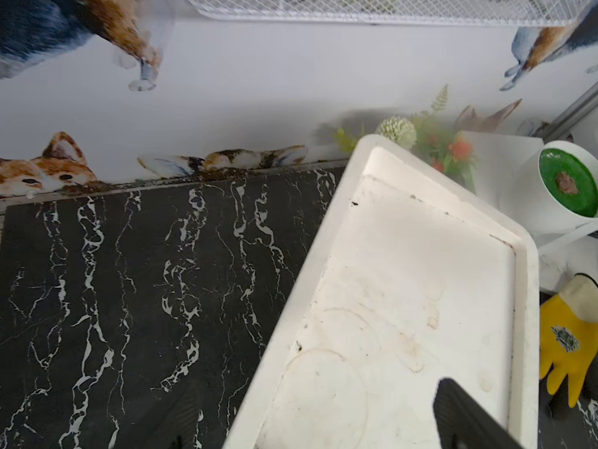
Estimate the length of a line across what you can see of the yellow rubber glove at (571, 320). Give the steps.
Physical size ~ 21.5 cm
Edges: (550, 393), (584, 275)
Size in the image = sqrt((584 - 550)**2 + (393 - 275)**2) = 123 px
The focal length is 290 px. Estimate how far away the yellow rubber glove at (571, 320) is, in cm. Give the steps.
Depth = focal length * physical size / size in the image = 290 * 21.5 / 123 = 50.7 cm
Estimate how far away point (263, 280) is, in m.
0.468
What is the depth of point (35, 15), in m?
0.286
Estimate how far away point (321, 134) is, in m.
0.541
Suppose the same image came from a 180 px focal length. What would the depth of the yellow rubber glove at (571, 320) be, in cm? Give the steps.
Depth = focal length * physical size / size in the image = 180 * 21.5 / 123 = 31.5 cm
